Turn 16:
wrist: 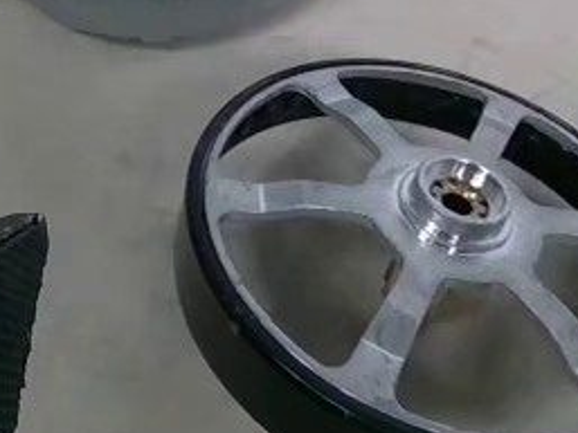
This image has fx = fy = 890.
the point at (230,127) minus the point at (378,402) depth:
25 mm
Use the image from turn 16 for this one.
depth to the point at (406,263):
133 mm
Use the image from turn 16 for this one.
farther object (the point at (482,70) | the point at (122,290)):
The point at (482,70)
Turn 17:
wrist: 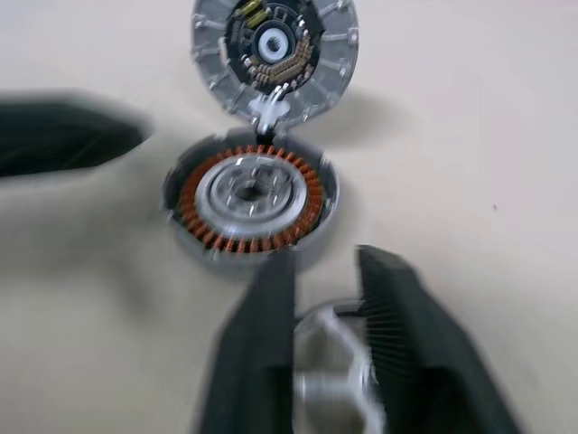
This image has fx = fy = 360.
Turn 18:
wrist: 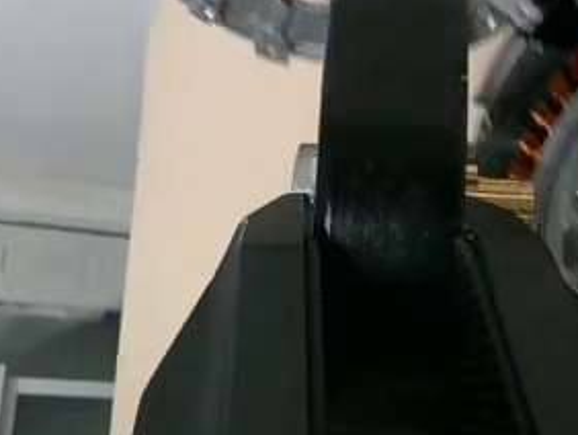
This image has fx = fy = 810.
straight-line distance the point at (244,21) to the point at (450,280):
99 mm
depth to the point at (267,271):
72 mm
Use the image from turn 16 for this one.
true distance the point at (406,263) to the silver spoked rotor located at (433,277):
4 mm
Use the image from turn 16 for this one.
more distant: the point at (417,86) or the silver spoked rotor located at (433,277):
The point at (417,86)
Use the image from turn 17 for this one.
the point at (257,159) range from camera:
204 mm
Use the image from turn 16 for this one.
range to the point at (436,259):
134 mm
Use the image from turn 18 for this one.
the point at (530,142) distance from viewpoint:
156 mm
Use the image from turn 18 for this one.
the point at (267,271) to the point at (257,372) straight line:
10 mm
